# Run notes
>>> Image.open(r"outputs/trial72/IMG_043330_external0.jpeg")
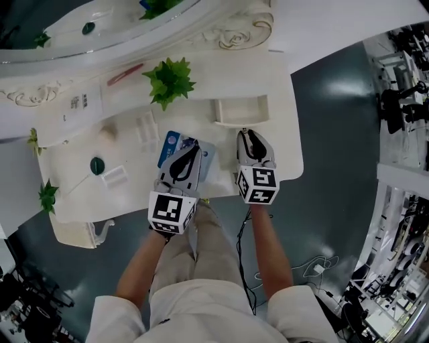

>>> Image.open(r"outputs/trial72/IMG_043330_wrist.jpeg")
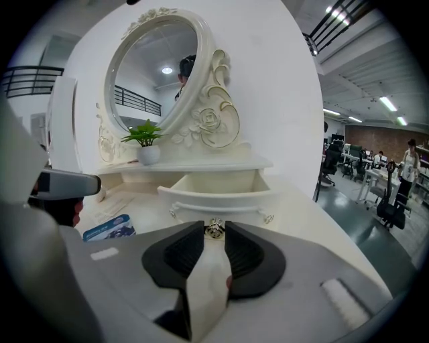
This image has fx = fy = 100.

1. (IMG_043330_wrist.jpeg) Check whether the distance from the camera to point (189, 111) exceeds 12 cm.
yes
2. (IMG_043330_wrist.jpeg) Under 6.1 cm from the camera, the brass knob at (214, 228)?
no
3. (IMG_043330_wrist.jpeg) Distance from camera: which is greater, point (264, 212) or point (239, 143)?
point (239, 143)
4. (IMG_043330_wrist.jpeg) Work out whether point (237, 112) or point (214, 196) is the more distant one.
point (237, 112)
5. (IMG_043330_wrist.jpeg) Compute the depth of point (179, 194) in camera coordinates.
12.1 cm
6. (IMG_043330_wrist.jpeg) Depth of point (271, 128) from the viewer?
27.3 cm
